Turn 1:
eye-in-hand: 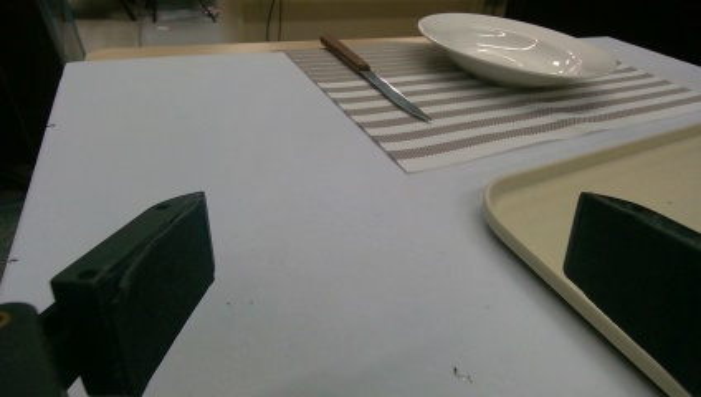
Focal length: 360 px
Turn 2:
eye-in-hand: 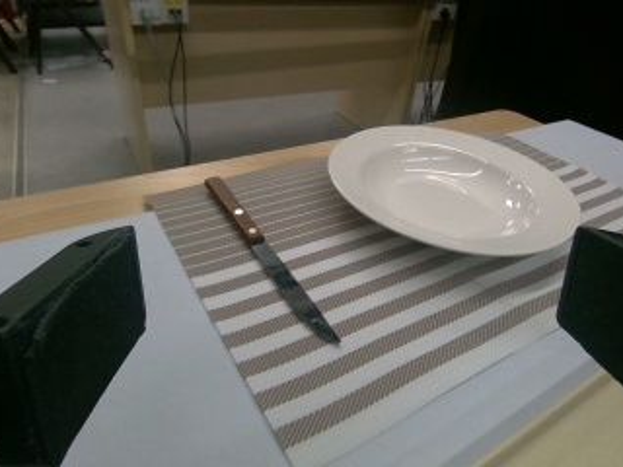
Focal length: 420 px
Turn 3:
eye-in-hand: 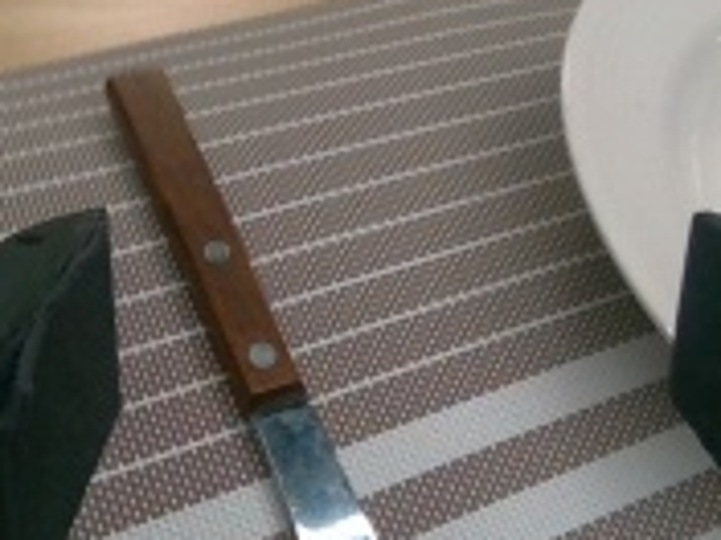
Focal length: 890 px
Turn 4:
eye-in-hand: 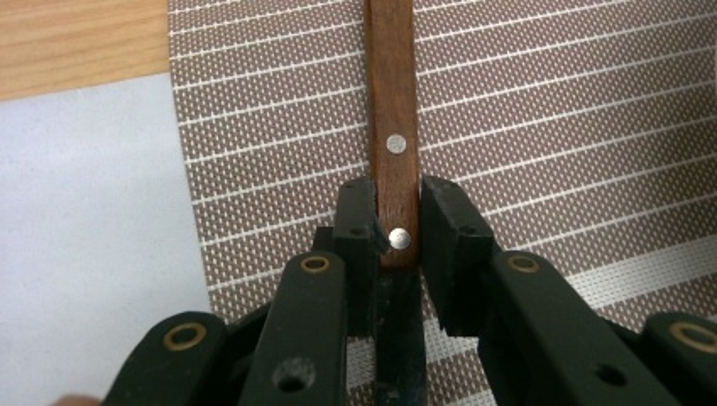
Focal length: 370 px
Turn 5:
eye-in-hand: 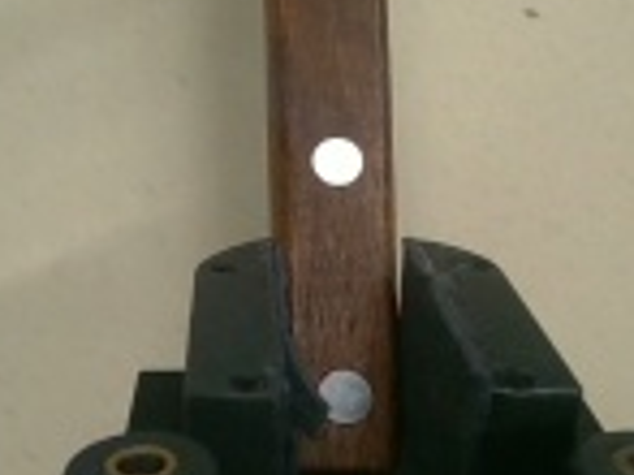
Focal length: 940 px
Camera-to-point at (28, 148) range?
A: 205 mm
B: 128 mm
B: 128 mm
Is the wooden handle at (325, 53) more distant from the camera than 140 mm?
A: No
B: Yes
A: No
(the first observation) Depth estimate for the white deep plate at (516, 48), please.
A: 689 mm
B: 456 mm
B: 456 mm
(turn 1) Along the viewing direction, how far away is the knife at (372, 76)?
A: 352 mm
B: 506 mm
A: 352 mm
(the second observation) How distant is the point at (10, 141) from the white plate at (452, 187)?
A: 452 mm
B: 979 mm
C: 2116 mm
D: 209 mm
C: 2116 mm
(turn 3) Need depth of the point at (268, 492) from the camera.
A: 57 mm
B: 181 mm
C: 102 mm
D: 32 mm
B: 181 mm
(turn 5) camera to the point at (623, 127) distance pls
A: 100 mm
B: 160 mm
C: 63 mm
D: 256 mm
B: 160 mm
